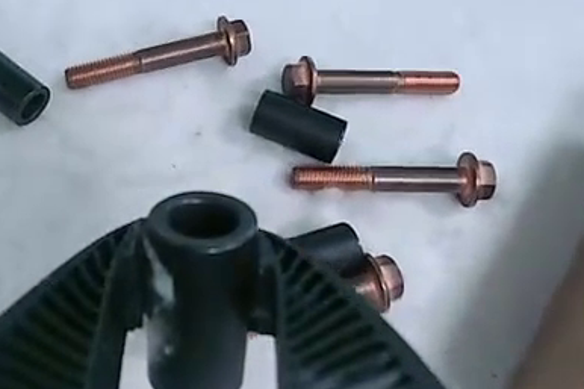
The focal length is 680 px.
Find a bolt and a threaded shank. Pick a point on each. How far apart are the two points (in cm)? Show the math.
Bolt: at (229, 43), depth ≈ 26.4 cm
Threaded shank: at (121, 65), depth ≈ 26.0 cm
Difference across the image ≈ 4.2 cm
Depth difference = 26.4 - 26.0 = 0.4 cm
Total distance = √(difference across the image² + depth difference²) = √(4.2² + 0.4²) = 4.2 cm
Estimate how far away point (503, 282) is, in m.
0.241
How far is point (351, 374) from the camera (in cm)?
9.1
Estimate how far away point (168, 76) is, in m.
0.270
